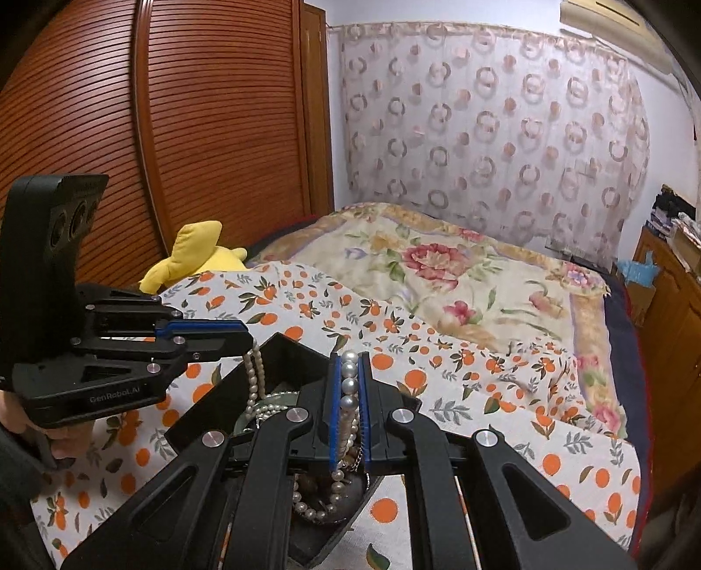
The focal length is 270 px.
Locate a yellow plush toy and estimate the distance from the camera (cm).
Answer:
(197, 254), 54.3 cm

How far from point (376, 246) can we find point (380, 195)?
1187 mm

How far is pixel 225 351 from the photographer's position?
0.490 ft

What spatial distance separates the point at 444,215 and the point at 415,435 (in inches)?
79.25

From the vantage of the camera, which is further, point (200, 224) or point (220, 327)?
point (200, 224)

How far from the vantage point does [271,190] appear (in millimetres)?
1036

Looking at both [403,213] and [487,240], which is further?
[403,213]

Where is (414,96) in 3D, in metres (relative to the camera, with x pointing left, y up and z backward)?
(-0.452, 1.385, -1.465)

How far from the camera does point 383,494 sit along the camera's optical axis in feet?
0.51

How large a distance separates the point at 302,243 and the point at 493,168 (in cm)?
139.2

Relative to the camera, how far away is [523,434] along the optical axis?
177 millimetres

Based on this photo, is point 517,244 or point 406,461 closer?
point 406,461

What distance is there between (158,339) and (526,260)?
1203mm

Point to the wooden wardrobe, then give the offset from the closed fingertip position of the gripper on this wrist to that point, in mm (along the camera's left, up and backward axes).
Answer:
(175, 132), offset (536, 541, -460)

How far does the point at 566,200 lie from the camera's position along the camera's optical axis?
49.58 inches

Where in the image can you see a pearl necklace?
(348,386)

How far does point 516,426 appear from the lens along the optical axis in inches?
7.27

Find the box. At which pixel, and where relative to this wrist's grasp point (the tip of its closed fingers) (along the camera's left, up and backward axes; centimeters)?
(285,351), offset (5.4, -0.9, -8.7)

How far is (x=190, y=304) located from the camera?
1.132 ft

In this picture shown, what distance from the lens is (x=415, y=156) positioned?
5.664ft

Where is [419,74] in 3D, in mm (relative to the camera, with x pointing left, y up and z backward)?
(-485, 1519, -1340)
